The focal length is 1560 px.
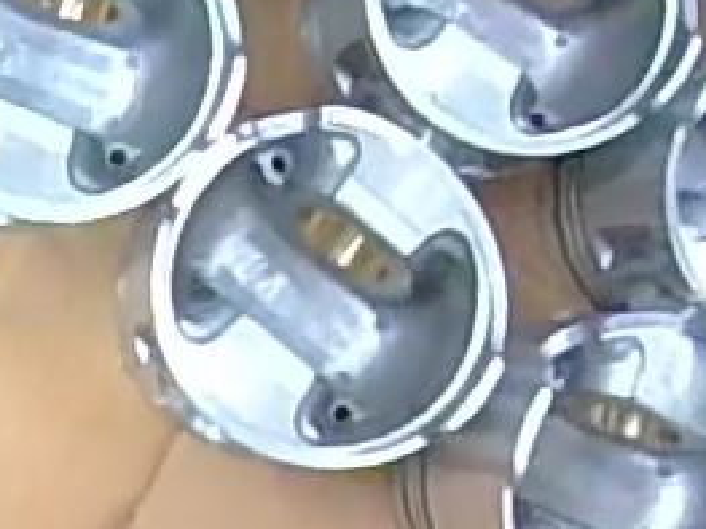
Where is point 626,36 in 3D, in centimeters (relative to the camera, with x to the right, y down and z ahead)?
(9.2, -7.8, 54.9)

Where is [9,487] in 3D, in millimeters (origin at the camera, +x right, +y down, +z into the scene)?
(-121, 79, 549)

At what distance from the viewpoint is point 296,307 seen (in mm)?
551

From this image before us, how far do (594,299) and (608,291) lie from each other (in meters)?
0.016

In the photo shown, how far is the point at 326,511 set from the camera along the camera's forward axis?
1.906 ft

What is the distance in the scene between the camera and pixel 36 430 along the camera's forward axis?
552 millimetres

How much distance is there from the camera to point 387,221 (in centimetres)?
50.9

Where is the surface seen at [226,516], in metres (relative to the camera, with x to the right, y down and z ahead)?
(-0.046, 0.090, 0.569)

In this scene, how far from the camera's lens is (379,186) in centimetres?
51.1

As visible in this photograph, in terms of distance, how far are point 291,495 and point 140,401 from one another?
0.065m

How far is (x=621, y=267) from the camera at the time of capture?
0.579 m

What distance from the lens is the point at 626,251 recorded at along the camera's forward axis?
0.576 metres

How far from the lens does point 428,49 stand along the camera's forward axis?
1.688 ft

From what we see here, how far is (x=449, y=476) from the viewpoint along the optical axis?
559 mm
